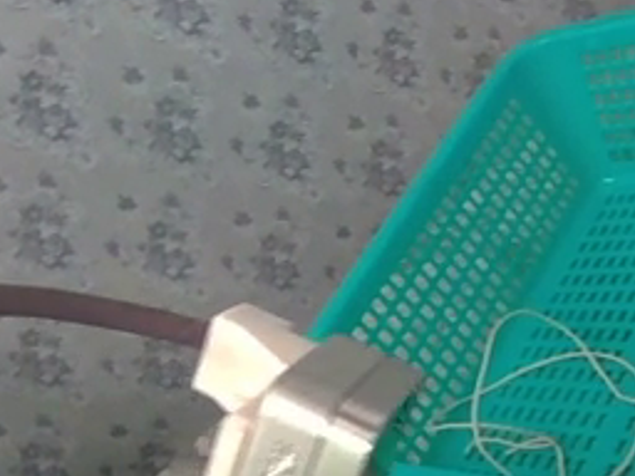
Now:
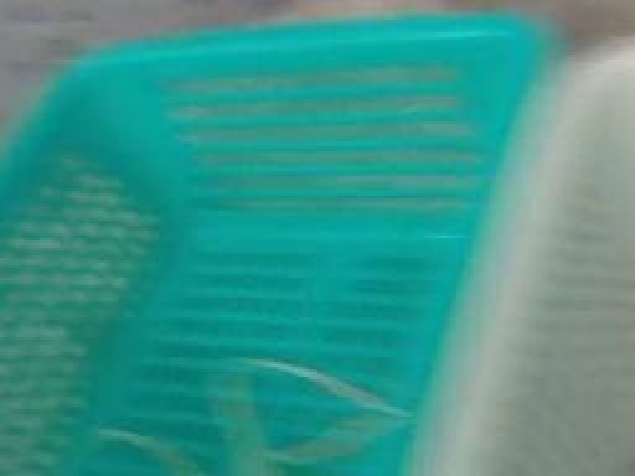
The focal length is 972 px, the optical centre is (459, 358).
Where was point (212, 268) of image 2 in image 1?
[612, 206]
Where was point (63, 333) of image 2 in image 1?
[504, 244]
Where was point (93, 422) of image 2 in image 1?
[523, 313]
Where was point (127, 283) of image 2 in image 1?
[547, 214]
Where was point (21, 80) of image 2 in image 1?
[450, 85]
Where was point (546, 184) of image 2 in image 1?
out of view
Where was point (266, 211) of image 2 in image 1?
out of view
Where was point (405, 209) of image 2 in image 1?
out of view
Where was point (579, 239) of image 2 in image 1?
out of view
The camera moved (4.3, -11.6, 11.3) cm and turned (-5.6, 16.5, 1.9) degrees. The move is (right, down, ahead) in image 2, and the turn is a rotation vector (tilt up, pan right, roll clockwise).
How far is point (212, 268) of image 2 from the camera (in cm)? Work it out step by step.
Same point in image 1: (612, 206)
Lens distortion: small
Corrected for the turn = (612, 206) rotated by (5.6, -16.5, -1.9) degrees = (323, 106)
Disparity in y = 106 - 268 = -162 px
Pixels from centre = 106 - 358 = -252 px
Depth = (focal length * move down - pixels from centre * move ahead) / disparity = (972 * (-11.6) - (-252) * 11.3) / (-162) = (-11275.2 - (-2847.6)) / (-162) = -8427.6 / (-162) = 52.0 cm
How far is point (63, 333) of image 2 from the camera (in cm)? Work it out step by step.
Same point in image 1: (504, 244)
Lens distortion: small
Corrected for the turn = (504, 244) rotated by (5.6, -16.5, -1.9) degrees = (212, 144)
Disparity in y = 144 - 333 = -189 px
Pixels from centre = 144 - 358 = -214 px
Depth = (focal length * move down - pixels from centre * move ahead) / disparity = (972 * (-11.6) - (-214) * 11.3) / (-189) = (-11275.2 - (-2418.2)) / (-189) = -8857 / (-189) = 46.9 cm
